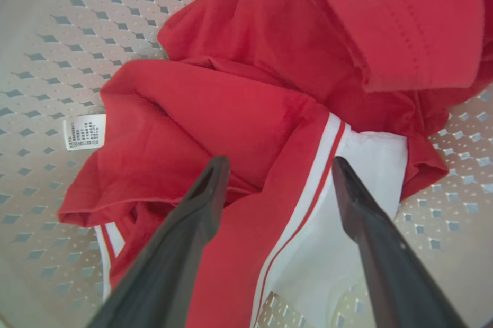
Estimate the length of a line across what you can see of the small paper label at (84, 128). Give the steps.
Actual size ~ 2.8 cm
Edges: (83, 115), (86, 149)
Apparent size = sqrt((86 - 83)**2 + (149 - 115)**2) = 34 px
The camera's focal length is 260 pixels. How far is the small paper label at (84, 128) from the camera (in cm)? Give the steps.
Depth = focal length * actual size / apparent size = 260 * 2.8 / 34 = 21.4 cm
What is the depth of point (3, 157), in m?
0.16
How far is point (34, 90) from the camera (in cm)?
15.9
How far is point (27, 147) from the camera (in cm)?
17.3
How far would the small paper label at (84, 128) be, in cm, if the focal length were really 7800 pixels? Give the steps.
Depth = focal length * actual size / apparent size = 7800 * 2.8 / 34 = 642.4 cm
